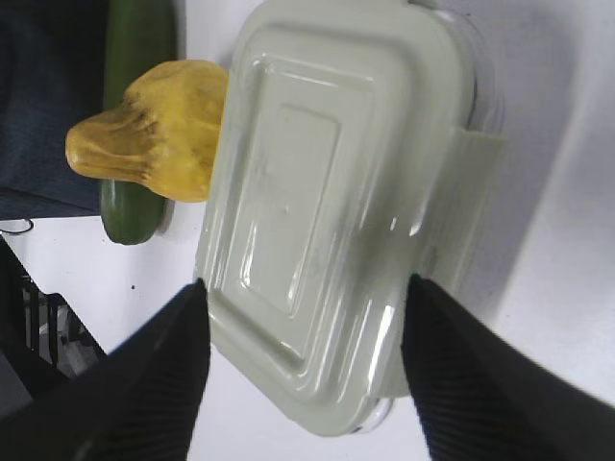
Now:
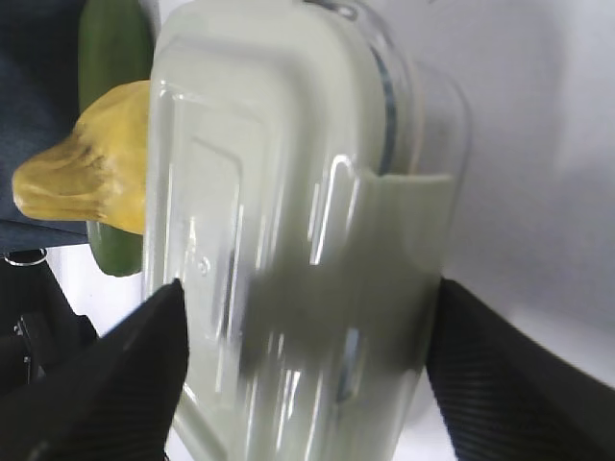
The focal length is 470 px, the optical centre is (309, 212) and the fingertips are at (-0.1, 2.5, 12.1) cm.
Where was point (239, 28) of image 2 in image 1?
[349, 18]
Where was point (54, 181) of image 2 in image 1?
[110, 141]
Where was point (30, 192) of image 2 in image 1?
[86, 149]
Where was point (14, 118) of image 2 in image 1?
[32, 87]
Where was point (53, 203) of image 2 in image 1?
[106, 161]
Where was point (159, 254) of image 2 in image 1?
[232, 203]
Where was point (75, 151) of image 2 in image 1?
[129, 116]
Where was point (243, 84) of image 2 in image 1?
[352, 60]
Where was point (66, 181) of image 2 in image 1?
[121, 142]
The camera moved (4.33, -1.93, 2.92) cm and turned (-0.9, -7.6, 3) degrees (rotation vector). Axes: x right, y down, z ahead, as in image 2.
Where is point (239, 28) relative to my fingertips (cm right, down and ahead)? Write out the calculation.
Match in image 1: (349, 18)
Lens distortion: small
With the camera's turn undone = (349, 18) rotated by (0.9, 7.6, -3) degrees = (403, 2)
Disparity in x = 403 - 239 = 164 px
Pixels from centre = 403 - 309 = 94 px
Depth = (focal length · move right - pixels from centre · move ahead) / disparity = (470 · 4.33 - 94 · 2.92) / 164 = (2035.1 - 274.48) / 164 = 1760.62 / 164 = 10.7 cm
Right of the camera = (x - centre x) · depth / focal length = (239 - 309) · 10.7 / 470 = -1.6 cm
Down from the camera = (y - centre y) · depth / focal length = (28 - 212) · 10.7 / 470 = -4.2 cm
Offset = (right, down, depth) - fingertips = (-1.6, -4.2, 10.7) - (-0.1, 2.5, 12.1) = (-1.5, -6.7, -1.4) cm
Is that point where the fingertips would close? no
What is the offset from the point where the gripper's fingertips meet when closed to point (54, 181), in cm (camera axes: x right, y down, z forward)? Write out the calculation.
Match in image 1: (110, 141)
Lens distortion: small
With the camera's turn undone = (110, 141) rotated by (0.9, 7.6, -3) degrees = (176, 145)
Disparity in x = 176 - 54 = 122 px
Pixels from centre = 176 - 309 = -133 px
Depth = (focal length · move right - pixels from centre · move ahead) / disparity = (470 · 4.33 - (-133) · 2.92) / 122 = (2035.1 - (-388.36)) / 122 = 2423.46 / 122 = 19.9 cm
Right of the camera = (x - centre x) · depth / focal length = (54 - 309) · 19.9 / 470 = -10.8 cm
Down from the camera = (y - centre y) · depth / focal length = (181 - 212) · 19.9 / 470 = -1.3 cm
Offset = (right, down, depth) - fingertips = (-10.8, -1.3, 19.9) - (-0.1, 2.5, 12.1) = (-10.7, -3.8, 7.8) cm
Is that point where the fingertips would close? no
